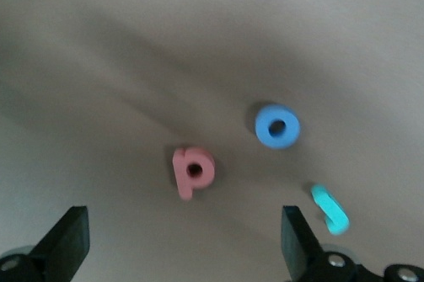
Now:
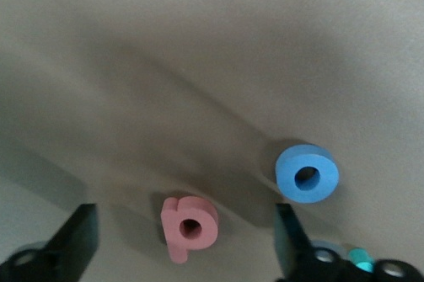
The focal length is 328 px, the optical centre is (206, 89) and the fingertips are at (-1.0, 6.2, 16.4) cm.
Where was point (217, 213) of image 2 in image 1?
[213, 159]
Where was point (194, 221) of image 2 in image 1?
[197, 165]
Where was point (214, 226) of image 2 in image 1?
[212, 169]
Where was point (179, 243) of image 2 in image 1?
[186, 183]
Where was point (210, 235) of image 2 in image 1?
[209, 175]
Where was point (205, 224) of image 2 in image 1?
[205, 167]
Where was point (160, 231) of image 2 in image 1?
[171, 175]
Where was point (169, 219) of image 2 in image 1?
[179, 164]
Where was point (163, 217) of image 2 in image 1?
[173, 163]
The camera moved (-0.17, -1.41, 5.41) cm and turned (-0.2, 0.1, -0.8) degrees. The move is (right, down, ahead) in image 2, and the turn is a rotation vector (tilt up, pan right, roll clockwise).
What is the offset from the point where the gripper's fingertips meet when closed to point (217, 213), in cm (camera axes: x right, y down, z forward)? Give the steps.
In image 1: (213, 159)
Lens distortion: small
Without the rotation = (213, 159) rotated by (0.2, -0.1, 0.8) degrees = (211, 158)
Shift in y = 158 − 213 = -55 px
Pixels from centre = 158 − 89 = 69 px
Depth = (focal length × move down − pixels from centre × move ahead) ÷ shift = (328 × (-1.41) − 69 × 5.41) ÷ (-55) = (-462.48 − 373.29) ÷ (-55) = -835.77 ÷ (-55) = 15.2 cm
Right of the camera = (x − centre x) × depth ÷ focal length = (217 − 206) × 15.2 ÷ 328 = 0.5 cm
Down from the camera = (y − centre y) × depth ÷ focal length = (213 − 89) × 15.2 ÷ 328 = 5.7 cm
Offset = (right, down, depth) − fingertips = (0.5, 5.7, 15.2) − (-1.0, 6.2, 16.4) = (1.5, -0.5, -1.2) cm
If I closed now, would that point be between the fingertips? yes
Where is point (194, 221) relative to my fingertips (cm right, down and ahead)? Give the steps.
In image 1: (197, 165)
Lens distortion: small
Without the rotation = (197, 165) rotated by (0.2, -0.1, 0.8) degrees = (195, 164)
Shift in y = 164 − 221 = -57 px
Pixels from centre = 164 − 89 = 75 px
Depth = (focal length × move down − pixels from centre × move ahead) ÷ shift = (328 × (-1.41) − 75 × 5.41) ÷ (-57) = (-462.48 − 405.75) ÷ (-57) = -868.23 ÷ (-57) = 15.2 cm
Right of the camera = (x − centre x) × depth ÷ focal length = (194 − 206) × 15.2 ÷ 328 = -0.6 cm
Down from the camera = (y − centre y) × depth ÷ focal length = (221 − 89) × 15.2 ÷ 328 = 6.1 cm
Offset = (right, down, depth) − fingertips = (-0.6, 6.1, 15.2) − (-1.0, 6.2, 16.4) = (0.4, -0.1, -1.2) cm
If I closed now, would that point be between the fingertips? yes
